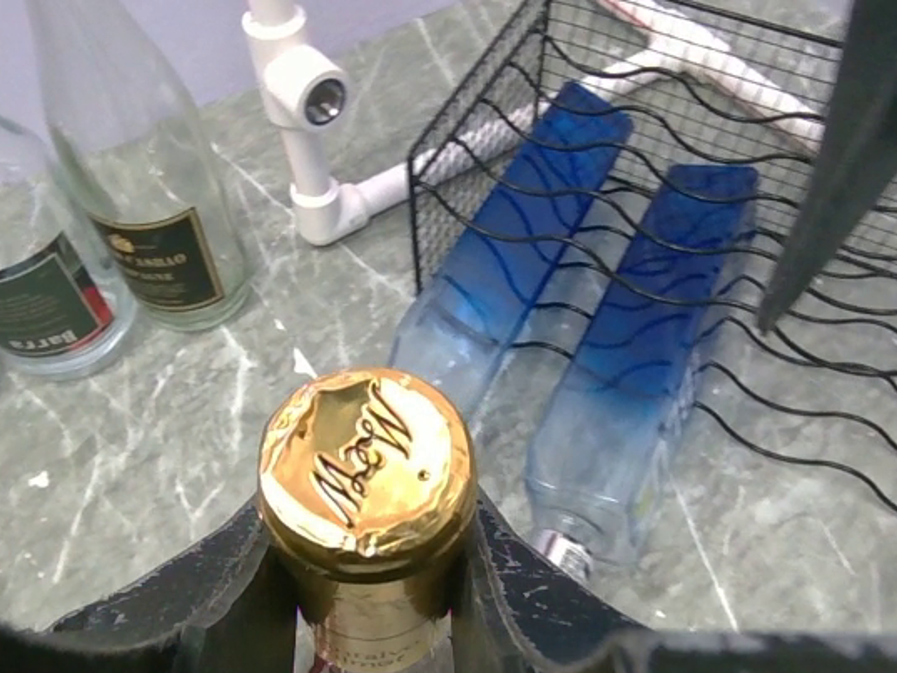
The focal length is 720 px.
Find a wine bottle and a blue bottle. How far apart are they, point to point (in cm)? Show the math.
Wine bottle: pixel (122, 116), depth ≈ 36.2 cm
Blue bottle: pixel (461, 321), depth ≈ 40.8 cm
Difference in the image plane ≈ 20.0 cm
Depth difference = 40.8 − 36.2 = 4.6 cm
Distance = √(difference in the image plane² + depth difference²) = √(20.0² + 4.6²) = 20.5 cm
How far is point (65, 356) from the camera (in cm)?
46.0
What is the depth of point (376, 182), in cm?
53.0
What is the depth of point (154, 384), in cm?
48.0
